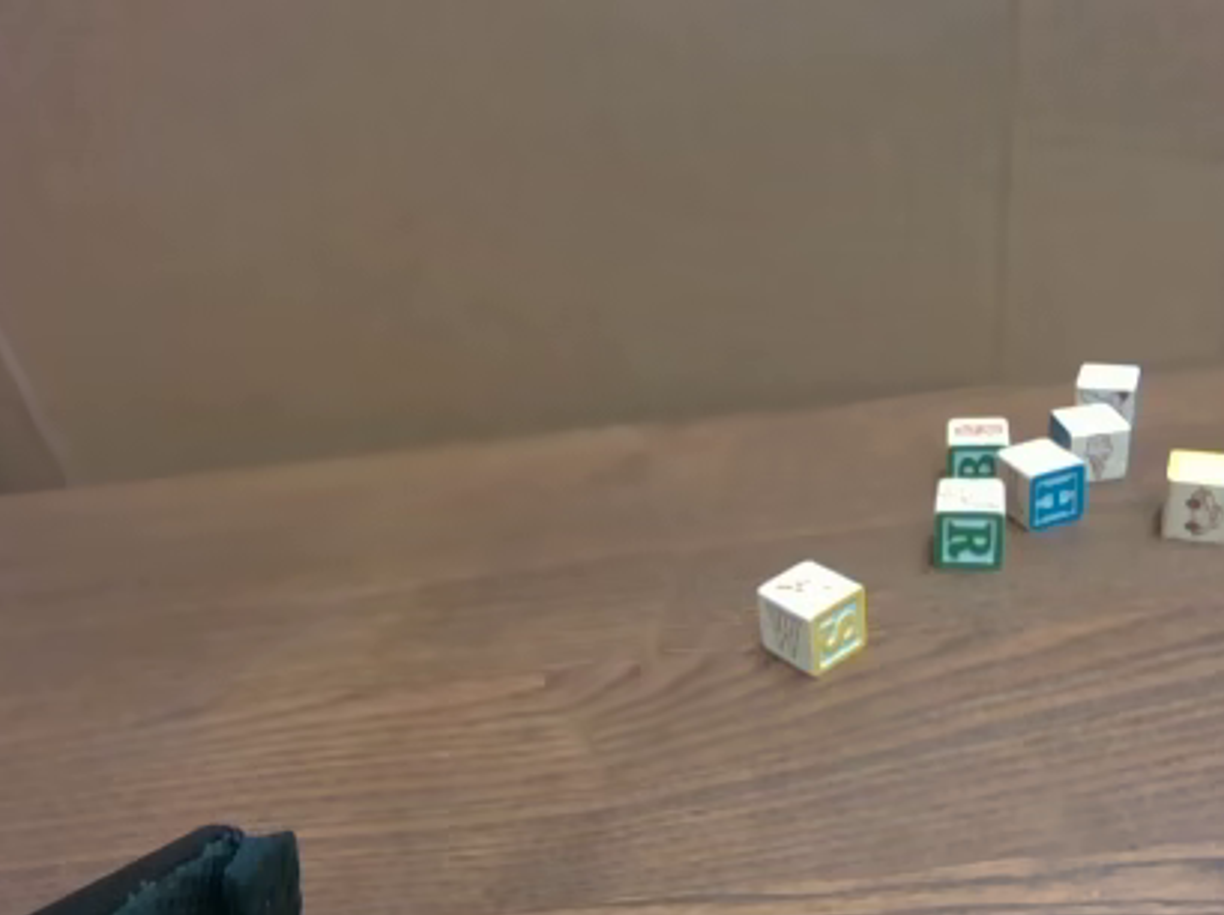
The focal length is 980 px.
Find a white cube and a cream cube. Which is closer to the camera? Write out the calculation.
White cube: at (812, 602), depth ≈ 37.8 cm
Cream cube: at (1204, 473), depth ≈ 43.1 cm
Comparison: 37.8 < 43.1
Answer: white cube
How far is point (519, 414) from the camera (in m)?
0.653
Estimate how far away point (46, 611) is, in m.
0.496
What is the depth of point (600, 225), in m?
0.585
